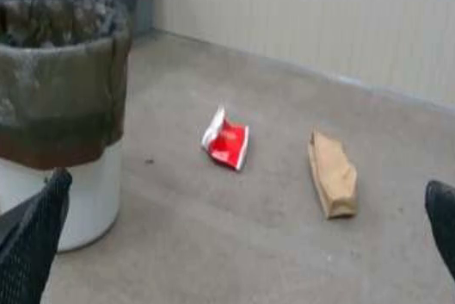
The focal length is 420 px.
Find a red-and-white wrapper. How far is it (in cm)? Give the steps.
Location: (224, 138)
Edges: (208, 127), (246, 150)
Span in the image = sqrt((246 - 208)**2 + (150 - 127)**2) = 44 px
Actual span ~ 9.7 cm
Distance from the camera = focal length * actual span / span in the image = 420 * 9.7 / 44 = 92.6 cm
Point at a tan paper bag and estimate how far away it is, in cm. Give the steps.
Location: (333, 172)
Edges: (313, 177), (355, 169)
Span in the image = sqrt((355 - 313)**2 + (177 - 169)**2) = 43 px
Actual span ~ 8.6 cm
Distance from the camera = focal length * actual span / span in the image = 420 * 8.6 / 43 = 84.0 cm
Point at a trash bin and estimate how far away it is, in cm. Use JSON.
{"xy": [43, 60], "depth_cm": 54.9}
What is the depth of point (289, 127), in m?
1.140
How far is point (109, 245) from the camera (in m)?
0.723
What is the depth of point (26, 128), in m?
0.570
